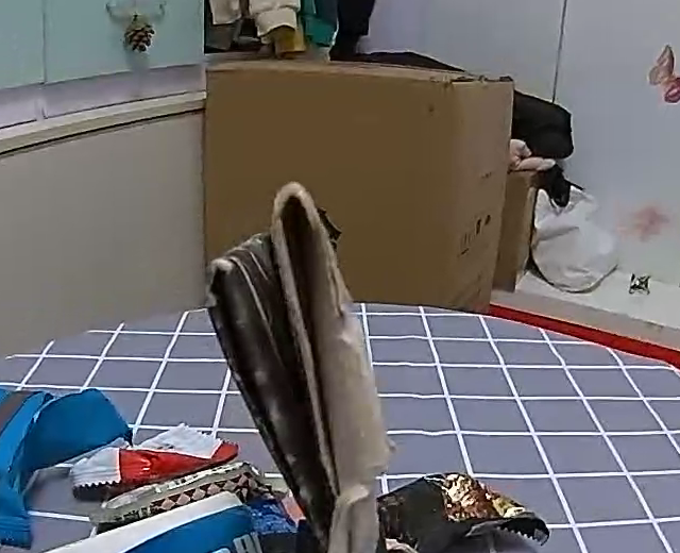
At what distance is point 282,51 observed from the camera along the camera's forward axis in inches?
48.94

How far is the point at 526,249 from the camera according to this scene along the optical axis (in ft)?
4.43

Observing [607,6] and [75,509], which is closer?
[75,509]

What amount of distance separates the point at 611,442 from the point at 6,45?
913mm

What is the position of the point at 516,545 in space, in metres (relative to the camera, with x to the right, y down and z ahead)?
(0.069, 0.102, 0.231)

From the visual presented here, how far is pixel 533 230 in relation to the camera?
53.53 inches

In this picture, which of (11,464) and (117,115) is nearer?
(11,464)

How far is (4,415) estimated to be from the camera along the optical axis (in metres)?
0.25

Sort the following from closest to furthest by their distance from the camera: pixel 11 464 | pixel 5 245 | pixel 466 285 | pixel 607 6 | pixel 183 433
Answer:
1. pixel 11 464
2. pixel 183 433
3. pixel 5 245
4. pixel 466 285
5. pixel 607 6

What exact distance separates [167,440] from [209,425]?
0.03 metres

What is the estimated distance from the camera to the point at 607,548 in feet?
0.75

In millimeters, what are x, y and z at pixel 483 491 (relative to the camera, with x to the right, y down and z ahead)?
(56, 82, 238)

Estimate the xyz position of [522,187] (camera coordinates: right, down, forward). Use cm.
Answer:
(36.3, -18.5, 128.0)

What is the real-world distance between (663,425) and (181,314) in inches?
11.74

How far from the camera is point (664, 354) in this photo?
119.6 cm

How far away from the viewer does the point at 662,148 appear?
1.39m

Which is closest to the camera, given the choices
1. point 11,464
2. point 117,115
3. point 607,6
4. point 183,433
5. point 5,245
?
point 11,464

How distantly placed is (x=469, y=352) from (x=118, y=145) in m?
0.74

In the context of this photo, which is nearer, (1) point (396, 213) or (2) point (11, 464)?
(2) point (11, 464)

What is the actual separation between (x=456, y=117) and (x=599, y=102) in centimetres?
71.3

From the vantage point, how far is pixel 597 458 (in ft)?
0.94

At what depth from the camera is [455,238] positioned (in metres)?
0.98

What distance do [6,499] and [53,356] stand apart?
15.3 centimetres
